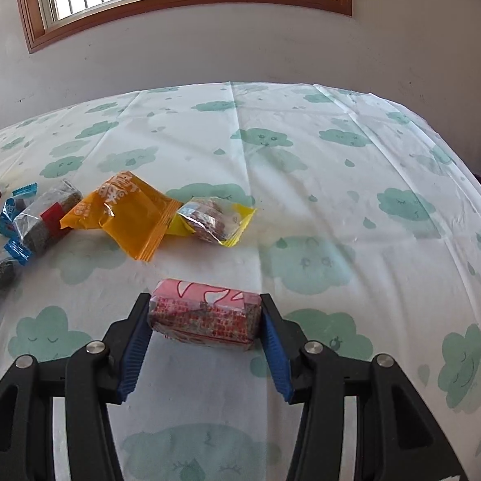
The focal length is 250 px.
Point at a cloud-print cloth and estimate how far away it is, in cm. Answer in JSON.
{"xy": [331, 162], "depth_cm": 21.8}
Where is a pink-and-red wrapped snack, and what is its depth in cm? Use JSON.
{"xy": [208, 317], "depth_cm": 10.0}
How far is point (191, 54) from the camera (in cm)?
87.8
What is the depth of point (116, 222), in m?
0.149
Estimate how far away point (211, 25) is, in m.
0.773
